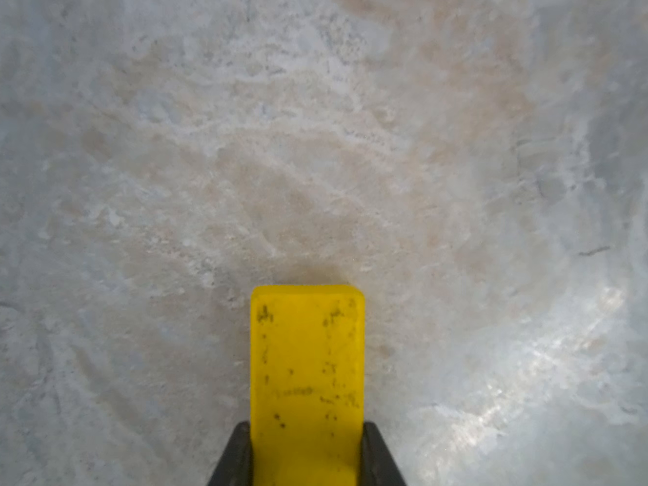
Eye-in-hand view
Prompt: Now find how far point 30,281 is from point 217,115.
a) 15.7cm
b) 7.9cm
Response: b

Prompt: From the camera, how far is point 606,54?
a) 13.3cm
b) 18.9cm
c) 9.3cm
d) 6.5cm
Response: c

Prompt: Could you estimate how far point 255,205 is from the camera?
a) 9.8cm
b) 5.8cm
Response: a

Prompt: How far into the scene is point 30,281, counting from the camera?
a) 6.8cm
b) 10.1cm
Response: b

